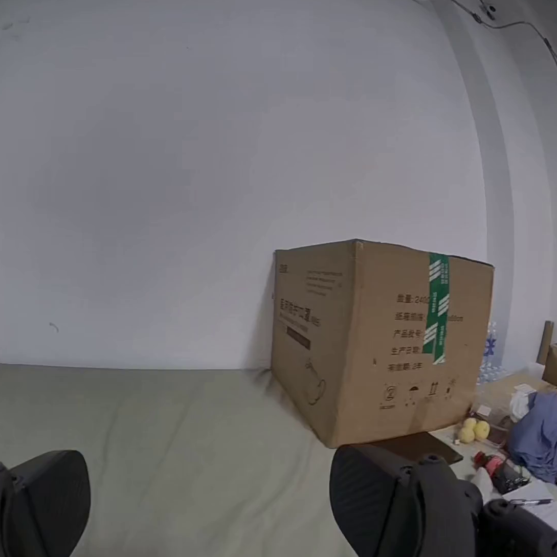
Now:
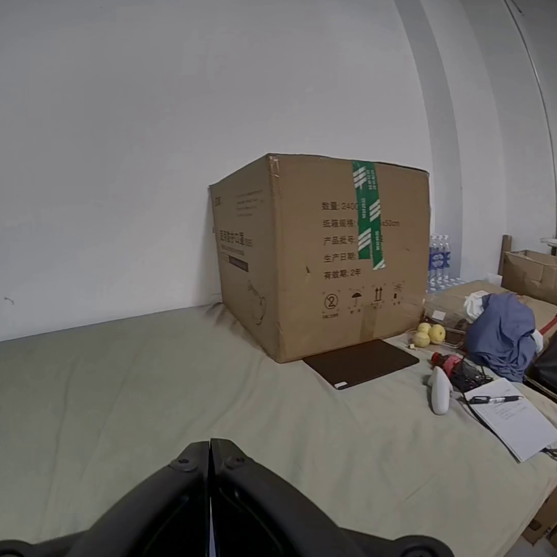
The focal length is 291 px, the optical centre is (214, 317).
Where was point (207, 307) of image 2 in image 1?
[256, 373]
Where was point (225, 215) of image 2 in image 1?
[290, 285]
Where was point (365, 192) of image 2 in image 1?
[437, 286]
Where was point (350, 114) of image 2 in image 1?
[417, 191]
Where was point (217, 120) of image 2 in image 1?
[291, 184]
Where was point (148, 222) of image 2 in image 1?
[210, 277]
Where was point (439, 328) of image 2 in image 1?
[484, 424]
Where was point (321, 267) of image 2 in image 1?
[387, 360]
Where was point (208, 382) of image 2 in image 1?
[258, 461]
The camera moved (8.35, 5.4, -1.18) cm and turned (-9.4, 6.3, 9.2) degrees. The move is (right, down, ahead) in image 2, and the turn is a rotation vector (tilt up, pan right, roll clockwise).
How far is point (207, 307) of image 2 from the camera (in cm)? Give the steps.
Same point in image 1: (256, 373)
Lens distortion: small
With the camera's turn undone = (256, 373) rotated by (9.4, -6.3, -9.2) degrees = (228, 320)
Disparity in x = 228 - 207 = 21 px
Pixels from centre = 228 - 214 = 14 px
Depth = (focal length * move right - pixels from centre * move ahead) / disparity = (291 * 8.35 - 14 * (-1.18)) / 21 = (2429.85 - (-16.52)) / 21 = 2446.37 / 21 = 116.5 cm
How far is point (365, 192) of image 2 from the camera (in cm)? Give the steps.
Same point in image 1: (437, 286)
Lens distortion: too large to triangulate
Depth by eye ≈ 61.1 cm
